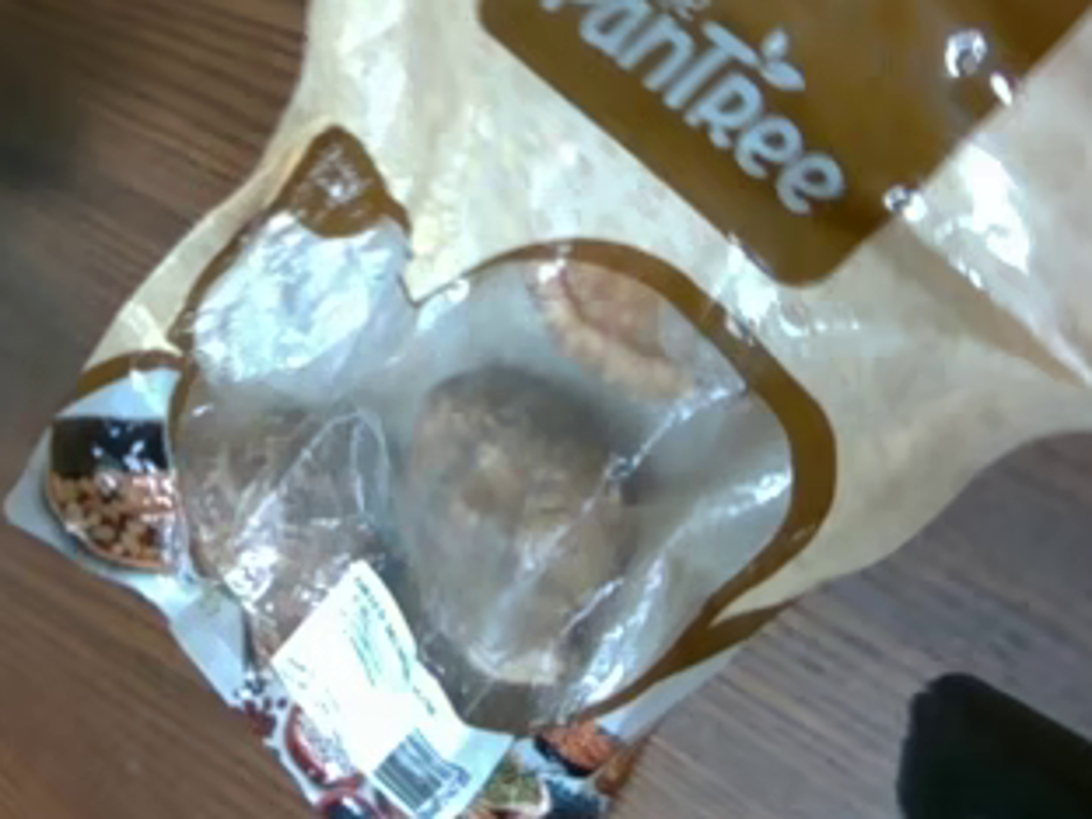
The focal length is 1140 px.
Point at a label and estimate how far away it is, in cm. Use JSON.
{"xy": [362, 687], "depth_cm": 22.3}
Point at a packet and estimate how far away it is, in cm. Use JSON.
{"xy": [820, 169], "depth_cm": 15.9}
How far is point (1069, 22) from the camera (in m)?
0.146
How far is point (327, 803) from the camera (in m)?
0.242
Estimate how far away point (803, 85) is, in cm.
15.9
